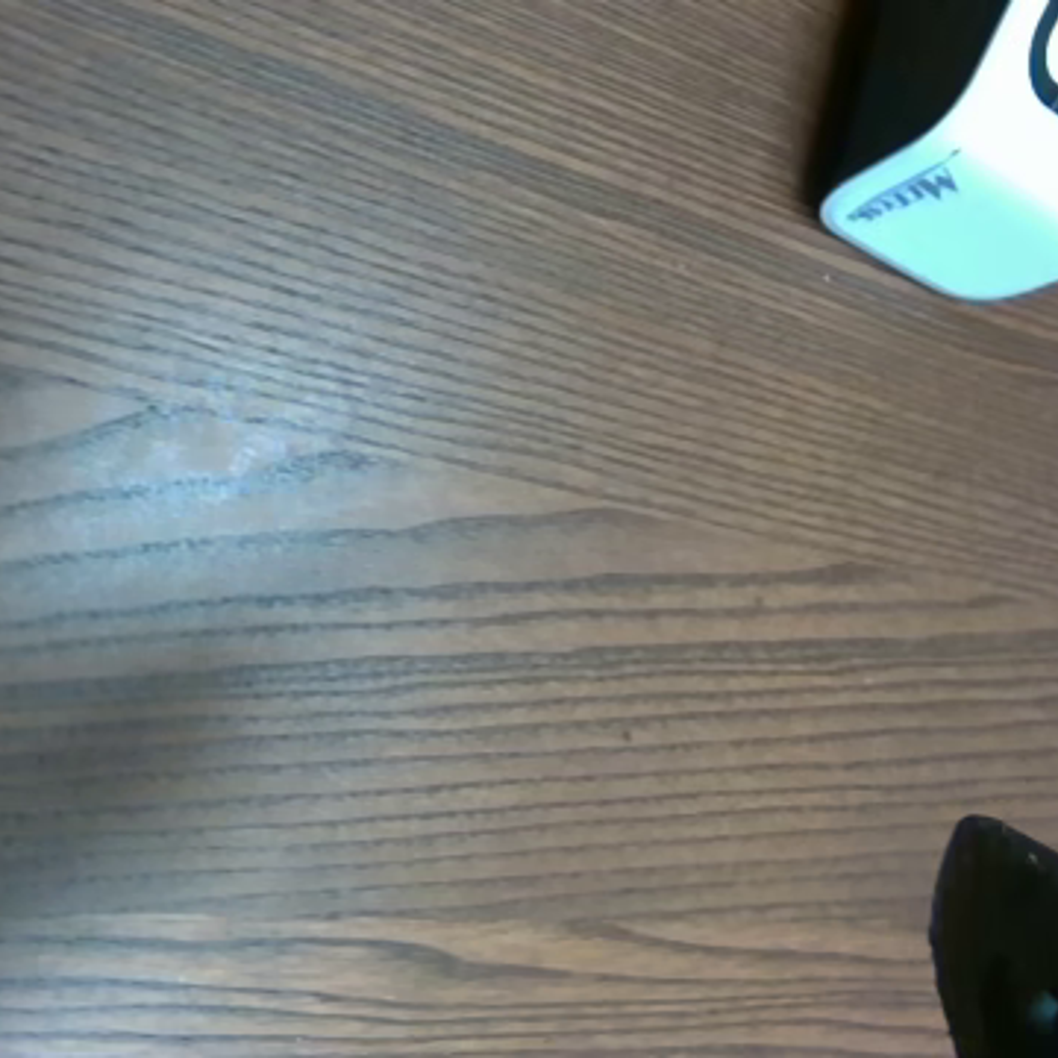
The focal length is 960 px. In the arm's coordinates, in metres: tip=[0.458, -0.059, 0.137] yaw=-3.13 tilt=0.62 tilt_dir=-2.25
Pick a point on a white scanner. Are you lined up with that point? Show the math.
White scanner: at (1038, 104)
Where the gripper would land if it went straight down: (161, 673)
Offset right in the picture ≈ 0.218 m
Offset up in the picture ≈ 0.152 m
Picture right, in the arm's axes = (cos(yaw), sin(yaw)) = (cos(-3.13), sin(-3.13)) = (-1.000, -0.012)
Picture up, in the arm's axes = (-sin(yaw), cos(yaw)) = (0.012, -1.000)
Move = offset right × picture right + offset up × picture up = 0.218 × (-1.000, -0.012) + 0.152 × (0.012, -1.000) = (-0.216, -0.155) m
New position = tip + move = (0.458, -0.059) + (-0.216, -0.155) = (0.242, -0.214) m
Length of the move = √((-0.216)² + (-0.155)²) = 0.266 m
Lined up (within 0.02 m)? 0.266 ≥ 0.02, so no
